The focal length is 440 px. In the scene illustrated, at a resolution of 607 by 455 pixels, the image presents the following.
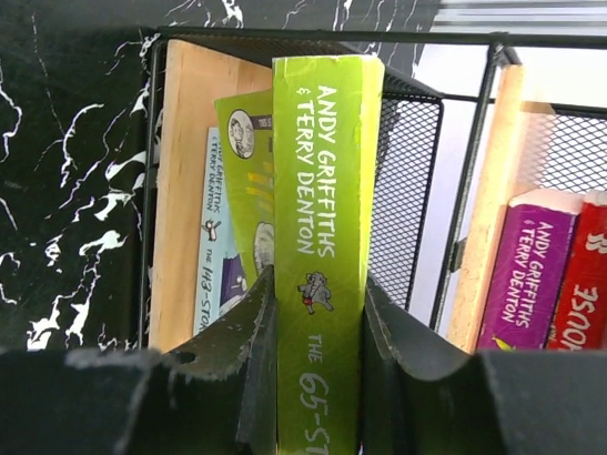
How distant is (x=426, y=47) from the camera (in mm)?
498

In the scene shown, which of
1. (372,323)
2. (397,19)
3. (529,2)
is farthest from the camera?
(529,2)

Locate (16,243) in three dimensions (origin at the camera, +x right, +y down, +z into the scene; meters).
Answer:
(-0.117, 0.007, 0.181)

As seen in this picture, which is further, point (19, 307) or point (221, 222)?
point (221, 222)

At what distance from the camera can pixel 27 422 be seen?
0.03 meters

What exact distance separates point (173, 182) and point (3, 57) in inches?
3.36

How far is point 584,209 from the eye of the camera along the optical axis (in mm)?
142

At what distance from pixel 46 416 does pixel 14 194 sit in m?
0.17

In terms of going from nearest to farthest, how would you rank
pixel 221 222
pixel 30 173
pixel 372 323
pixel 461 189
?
pixel 372 323
pixel 461 189
pixel 30 173
pixel 221 222

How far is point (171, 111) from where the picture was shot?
0.21 m

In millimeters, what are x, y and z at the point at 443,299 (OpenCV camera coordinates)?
(48, 24, 146)

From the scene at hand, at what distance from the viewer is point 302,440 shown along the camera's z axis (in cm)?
12.1

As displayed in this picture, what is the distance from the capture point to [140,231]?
229 millimetres

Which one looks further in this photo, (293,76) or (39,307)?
(39,307)

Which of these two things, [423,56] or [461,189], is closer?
[461,189]

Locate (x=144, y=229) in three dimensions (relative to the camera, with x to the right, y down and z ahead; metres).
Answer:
(-0.081, 0.001, 0.227)

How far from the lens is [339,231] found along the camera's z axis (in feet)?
0.35

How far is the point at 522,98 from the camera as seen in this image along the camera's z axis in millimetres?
132

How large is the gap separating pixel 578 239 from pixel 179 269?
18.9cm

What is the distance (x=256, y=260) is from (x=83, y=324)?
9.4cm

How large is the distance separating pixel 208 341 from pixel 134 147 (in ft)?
0.51

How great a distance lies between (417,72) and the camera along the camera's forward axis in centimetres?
48.7

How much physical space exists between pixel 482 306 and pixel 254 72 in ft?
0.57
